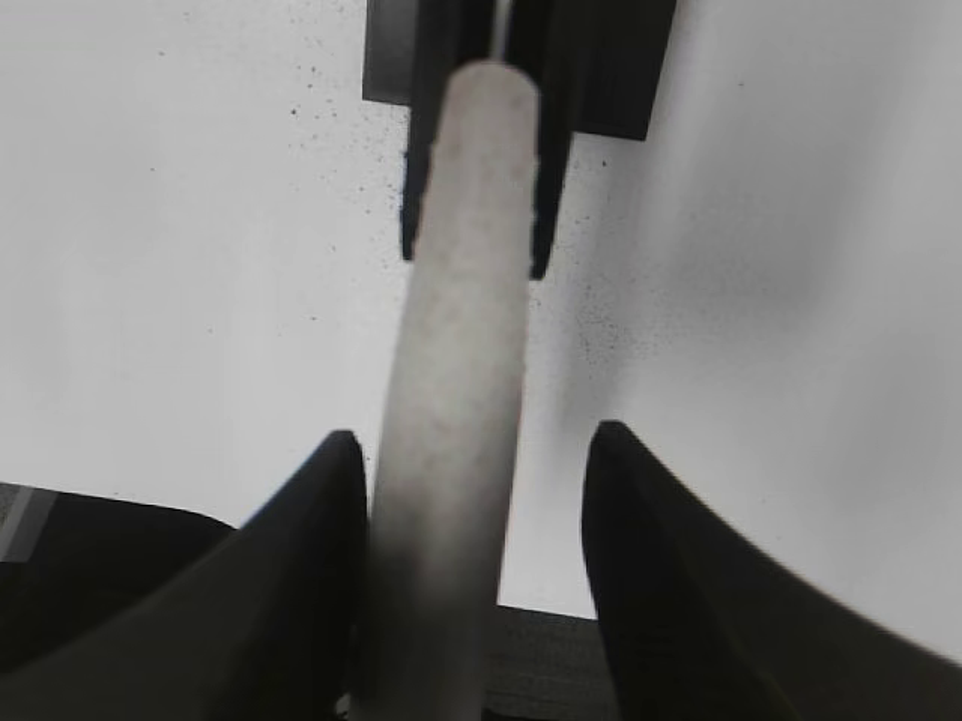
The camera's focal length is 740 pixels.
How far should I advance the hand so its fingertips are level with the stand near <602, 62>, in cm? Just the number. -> 10.2
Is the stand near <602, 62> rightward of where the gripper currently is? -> Yes.
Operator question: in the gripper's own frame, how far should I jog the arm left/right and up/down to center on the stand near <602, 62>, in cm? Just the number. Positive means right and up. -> 3.4, 5.8
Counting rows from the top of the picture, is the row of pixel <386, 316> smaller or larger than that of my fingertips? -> Smaller.
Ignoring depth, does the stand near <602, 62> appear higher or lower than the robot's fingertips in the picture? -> Higher.
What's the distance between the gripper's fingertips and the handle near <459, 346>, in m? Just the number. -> 0.052
